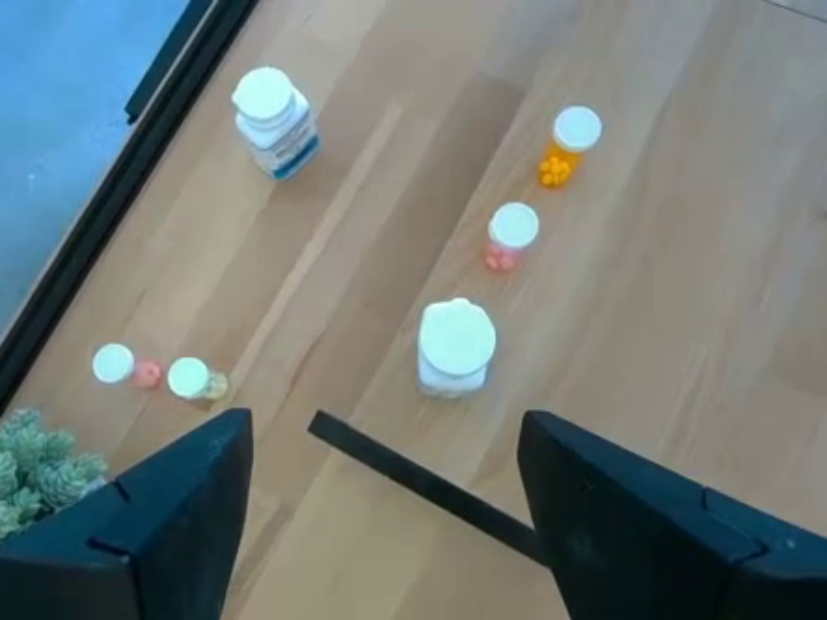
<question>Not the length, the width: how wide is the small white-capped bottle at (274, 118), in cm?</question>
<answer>Around 5.2 cm, I'd say.</answer>
